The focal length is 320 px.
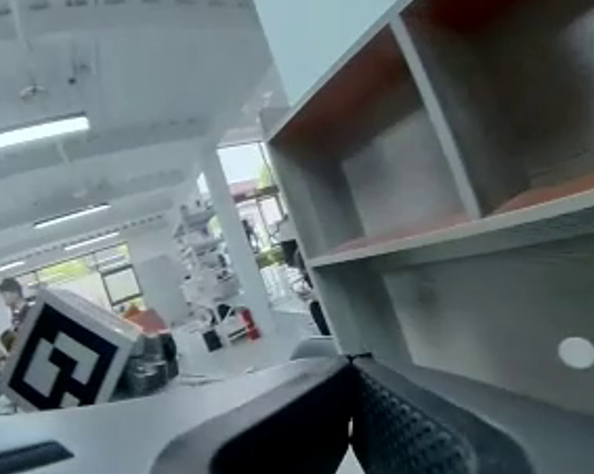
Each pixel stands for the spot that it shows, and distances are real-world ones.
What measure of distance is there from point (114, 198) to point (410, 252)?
4.562 m

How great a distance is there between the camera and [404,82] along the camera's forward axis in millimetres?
384

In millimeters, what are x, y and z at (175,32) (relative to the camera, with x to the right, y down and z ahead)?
(-962, -1478, 2041)

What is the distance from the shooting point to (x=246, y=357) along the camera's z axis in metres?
3.392

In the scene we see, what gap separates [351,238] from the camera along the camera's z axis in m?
0.529

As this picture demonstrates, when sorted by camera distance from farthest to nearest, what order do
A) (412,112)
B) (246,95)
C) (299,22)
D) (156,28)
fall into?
1. (246,95)
2. (156,28)
3. (299,22)
4. (412,112)

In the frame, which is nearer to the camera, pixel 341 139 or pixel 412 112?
pixel 412 112

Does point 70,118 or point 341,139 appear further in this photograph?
point 70,118

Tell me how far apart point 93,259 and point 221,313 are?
2.123m

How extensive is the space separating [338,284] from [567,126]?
383 millimetres

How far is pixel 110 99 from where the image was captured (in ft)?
8.427

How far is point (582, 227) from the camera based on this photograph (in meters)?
0.249

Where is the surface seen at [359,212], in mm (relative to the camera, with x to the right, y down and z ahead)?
(109, -41, 543)

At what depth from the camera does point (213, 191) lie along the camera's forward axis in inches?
155.99

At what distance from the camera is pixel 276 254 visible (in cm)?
418.0

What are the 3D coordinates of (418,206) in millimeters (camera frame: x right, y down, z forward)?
(175, -42, 432)

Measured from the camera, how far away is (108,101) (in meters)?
2.591

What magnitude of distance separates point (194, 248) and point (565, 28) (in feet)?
13.841

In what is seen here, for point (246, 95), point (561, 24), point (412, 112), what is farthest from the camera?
point (246, 95)

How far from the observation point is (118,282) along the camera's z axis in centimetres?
444.6

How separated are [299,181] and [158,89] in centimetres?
286.0

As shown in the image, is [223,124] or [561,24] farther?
[223,124]

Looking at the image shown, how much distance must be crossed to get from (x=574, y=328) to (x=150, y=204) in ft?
16.532
